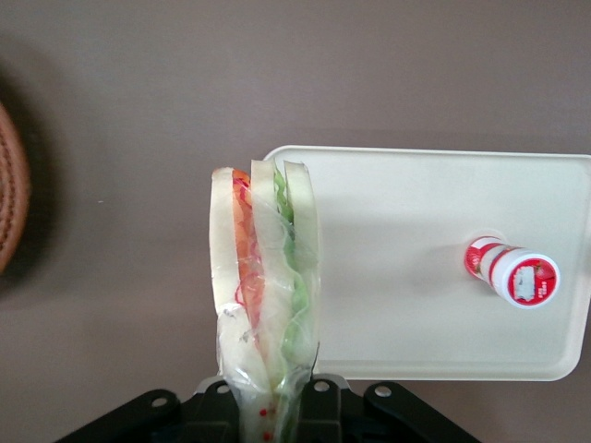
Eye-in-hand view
Q: How far does the camera sit from pixel (87,104)? (Unit: centimetres)
A: Relative to the camera, pixel (87,104) sits at a depth of 36.5 cm.
Q: what depth is the sandwich at
(Unit: centimetres)
(Use 'null' if it's out of view.)
A: The photo places the sandwich at a depth of 14.1 cm.
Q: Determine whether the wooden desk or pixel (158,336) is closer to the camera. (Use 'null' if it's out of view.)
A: null
Q: What's the distance from my viewpoint to pixel (480,157)? (Unit: centimetres)
A: Measured from the camera, pixel (480,157) is 38.1 cm away.
